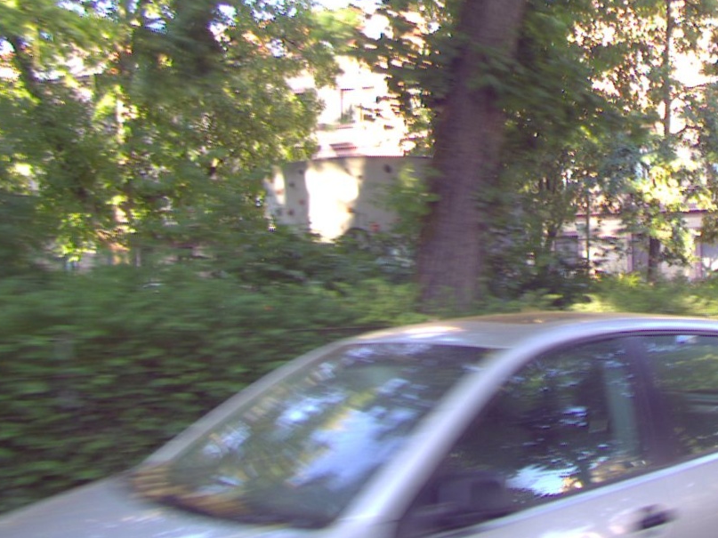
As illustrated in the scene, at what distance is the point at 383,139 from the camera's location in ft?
28.1

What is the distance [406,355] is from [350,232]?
608cm

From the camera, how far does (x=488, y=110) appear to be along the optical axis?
7.27m

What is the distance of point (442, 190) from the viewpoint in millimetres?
7257

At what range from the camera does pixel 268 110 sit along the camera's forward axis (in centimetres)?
2532

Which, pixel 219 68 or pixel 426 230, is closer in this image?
pixel 426 230

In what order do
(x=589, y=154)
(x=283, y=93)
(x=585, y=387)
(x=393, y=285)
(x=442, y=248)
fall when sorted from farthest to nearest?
(x=283, y=93) → (x=589, y=154) → (x=393, y=285) → (x=442, y=248) → (x=585, y=387)

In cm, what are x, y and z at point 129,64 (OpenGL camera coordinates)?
(-189, 167, -797)

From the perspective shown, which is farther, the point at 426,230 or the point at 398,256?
the point at 398,256

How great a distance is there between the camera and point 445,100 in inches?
293

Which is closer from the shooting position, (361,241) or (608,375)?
(608,375)

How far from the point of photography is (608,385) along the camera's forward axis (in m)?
4.39

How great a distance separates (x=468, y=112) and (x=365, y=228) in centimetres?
185

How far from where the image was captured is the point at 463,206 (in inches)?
284

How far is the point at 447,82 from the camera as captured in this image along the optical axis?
7360 millimetres

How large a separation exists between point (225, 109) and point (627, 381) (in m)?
19.1

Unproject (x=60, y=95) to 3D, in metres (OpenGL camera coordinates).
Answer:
(-2.31, 1.32, -7.58)

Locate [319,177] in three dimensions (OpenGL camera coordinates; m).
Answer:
(-0.55, 1.36, -14.07)

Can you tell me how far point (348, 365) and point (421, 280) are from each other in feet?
13.9

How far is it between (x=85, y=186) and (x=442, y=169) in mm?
19909

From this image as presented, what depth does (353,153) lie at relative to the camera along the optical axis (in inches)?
544

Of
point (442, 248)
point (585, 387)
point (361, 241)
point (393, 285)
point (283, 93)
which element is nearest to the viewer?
point (585, 387)

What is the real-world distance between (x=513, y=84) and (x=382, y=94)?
5.46ft
